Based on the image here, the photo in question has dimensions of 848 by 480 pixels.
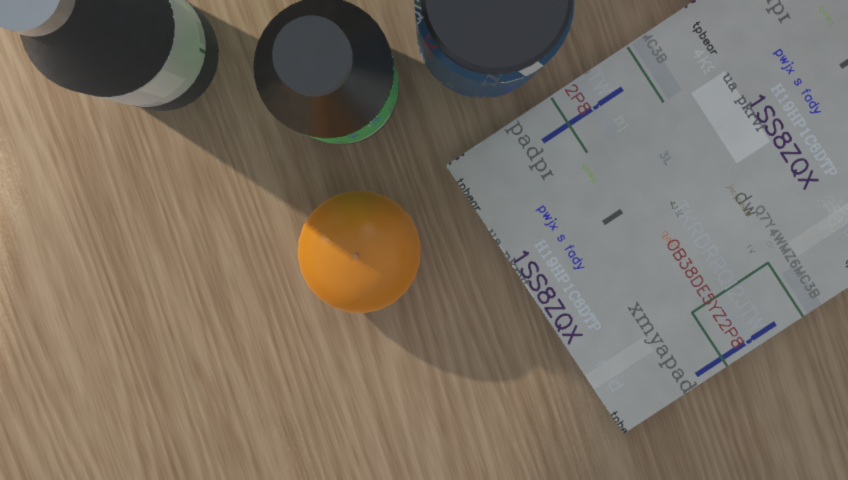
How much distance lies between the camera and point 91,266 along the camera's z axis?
2.173 feet

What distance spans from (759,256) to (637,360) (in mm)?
83

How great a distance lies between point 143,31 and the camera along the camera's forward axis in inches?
19.93

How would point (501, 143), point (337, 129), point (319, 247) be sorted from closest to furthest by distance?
1. point (337, 129)
2. point (319, 247)
3. point (501, 143)

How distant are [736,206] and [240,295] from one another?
0.262 metres

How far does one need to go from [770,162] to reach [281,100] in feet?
0.889

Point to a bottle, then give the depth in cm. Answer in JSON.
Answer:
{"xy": [327, 71], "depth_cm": 48.1}

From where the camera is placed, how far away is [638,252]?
2.137ft

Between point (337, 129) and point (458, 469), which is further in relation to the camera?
point (458, 469)

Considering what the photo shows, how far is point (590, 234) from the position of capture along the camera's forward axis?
651 mm

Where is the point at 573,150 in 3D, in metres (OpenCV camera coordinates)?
(0.077, -0.046, 0.649)

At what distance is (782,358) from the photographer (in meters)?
0.664

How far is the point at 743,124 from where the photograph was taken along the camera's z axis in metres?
0.648

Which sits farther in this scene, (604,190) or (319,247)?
(604,190)

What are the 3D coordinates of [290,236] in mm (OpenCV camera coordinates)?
(-70, -2, 661)

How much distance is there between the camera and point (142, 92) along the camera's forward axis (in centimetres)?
55.6

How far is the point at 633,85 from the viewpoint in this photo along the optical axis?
64.7 cm
